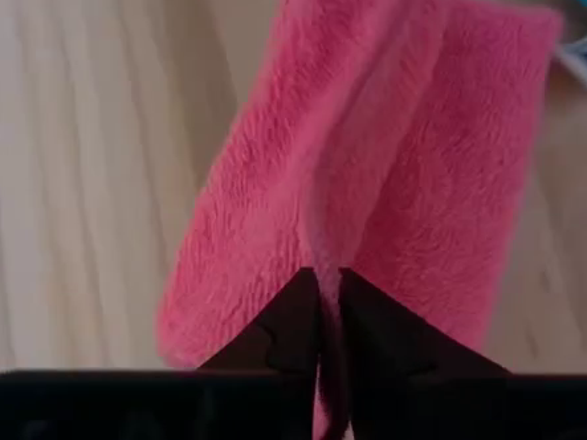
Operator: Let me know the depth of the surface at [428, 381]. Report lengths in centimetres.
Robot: That's 5.6 centimetres.
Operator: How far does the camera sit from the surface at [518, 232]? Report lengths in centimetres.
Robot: The depth is 15.9 centimetres.
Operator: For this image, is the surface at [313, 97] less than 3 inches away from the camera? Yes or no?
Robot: No.
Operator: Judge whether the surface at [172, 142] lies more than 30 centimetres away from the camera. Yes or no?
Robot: No.
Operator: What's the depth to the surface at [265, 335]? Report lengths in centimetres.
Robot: I'd say 6.9 centimetres.
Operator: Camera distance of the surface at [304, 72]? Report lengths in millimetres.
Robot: Roughly 120 millimetres.
